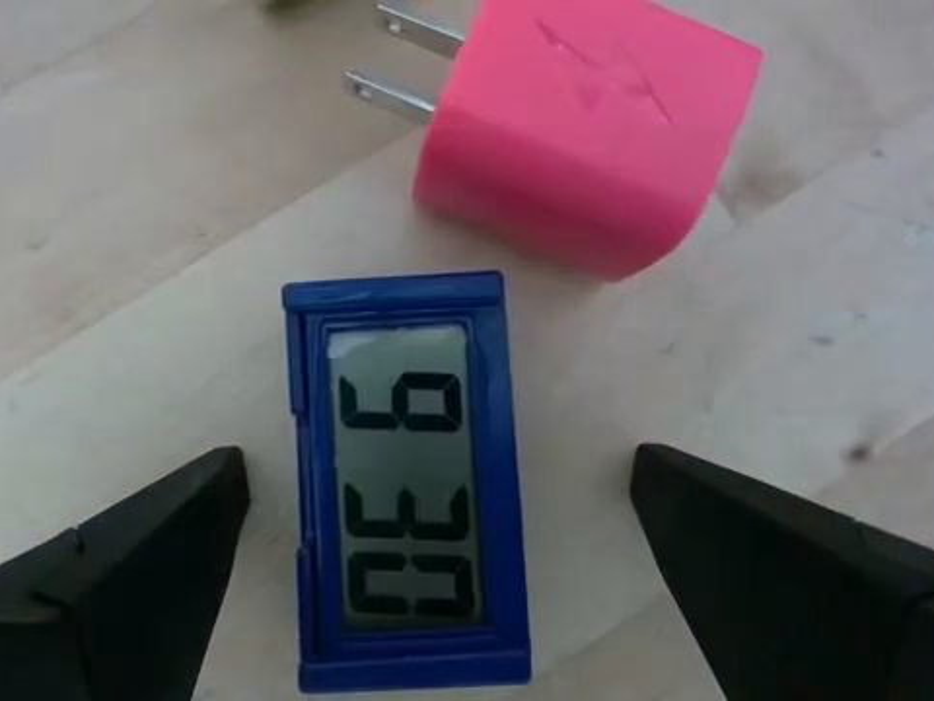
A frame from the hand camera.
Q: Sideways adjustment for the pink charger plug, in centimeters?
A: Estimate: 3.0 cm right.
Q: distance left right from fingers to the blue digital clock, in centimeters?
A: Probably 0.5 cm left.
Q: Wrist camera view: which way, up or down, to aim the gripper at the pink charger plug?
A: Direction: up.
